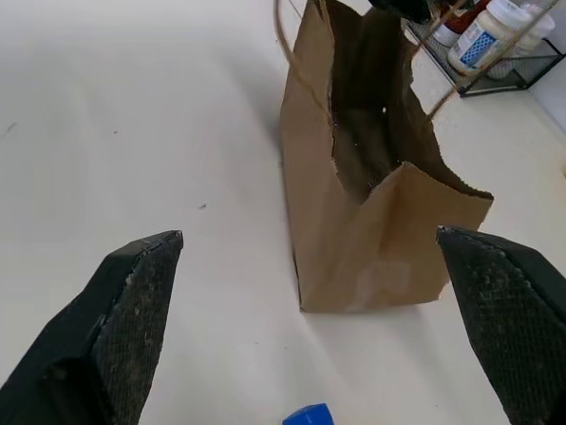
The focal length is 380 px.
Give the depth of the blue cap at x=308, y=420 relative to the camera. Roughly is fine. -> About 22 cm
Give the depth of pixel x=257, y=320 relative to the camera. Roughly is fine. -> About 27 cm
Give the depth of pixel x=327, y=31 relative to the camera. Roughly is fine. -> About 25 cm
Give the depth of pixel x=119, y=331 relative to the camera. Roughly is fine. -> About 6 cm
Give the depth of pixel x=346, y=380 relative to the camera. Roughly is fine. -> About 27 cm
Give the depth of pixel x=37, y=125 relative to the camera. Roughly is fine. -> About 28 cm
